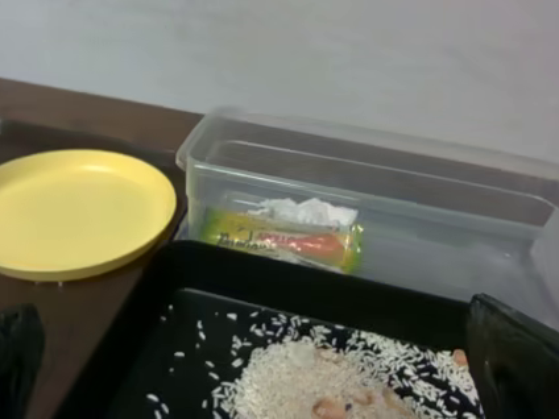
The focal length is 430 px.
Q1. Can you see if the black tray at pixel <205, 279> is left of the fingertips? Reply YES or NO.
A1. YES.

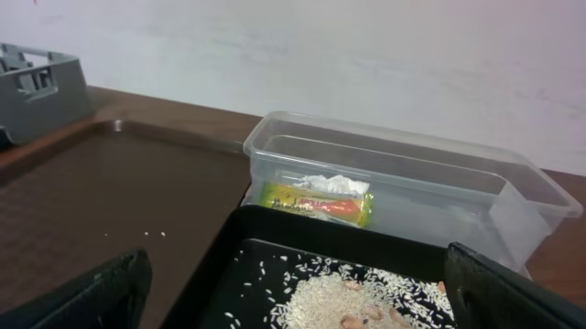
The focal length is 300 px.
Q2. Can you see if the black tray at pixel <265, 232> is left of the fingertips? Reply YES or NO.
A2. YES.

